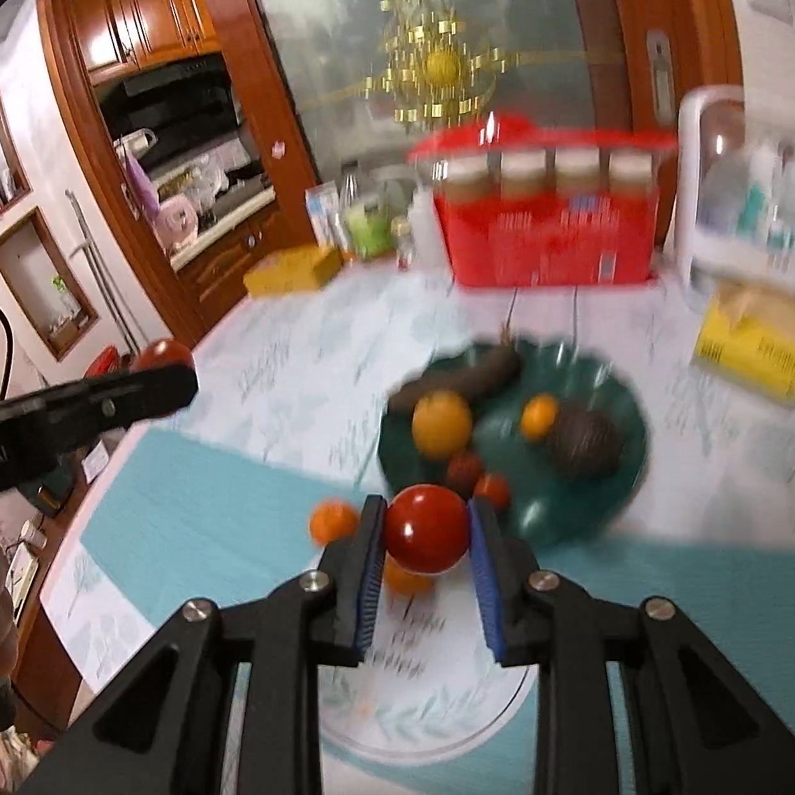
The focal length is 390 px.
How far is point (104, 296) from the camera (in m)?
1.08
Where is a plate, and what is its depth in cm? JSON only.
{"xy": [616, 476], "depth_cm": 28.1}
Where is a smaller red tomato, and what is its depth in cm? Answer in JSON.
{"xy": [425, 527], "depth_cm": 11.1}
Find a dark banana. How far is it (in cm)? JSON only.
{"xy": [462, 374], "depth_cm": 37.1}
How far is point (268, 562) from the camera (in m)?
0.31
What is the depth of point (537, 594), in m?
0.07
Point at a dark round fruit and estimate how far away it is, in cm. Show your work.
Position in the image: (585, 441)
Opposite edges: (570, 478), (600, 410)
Size in the image = √((600 − 570)² + (478 − 410)²) = 74 px
Real size ≈ 5.6 cm
Distance from the camera = focal length × real size / size in the image = 390 × 5.6 / 74 = 29.5 cm
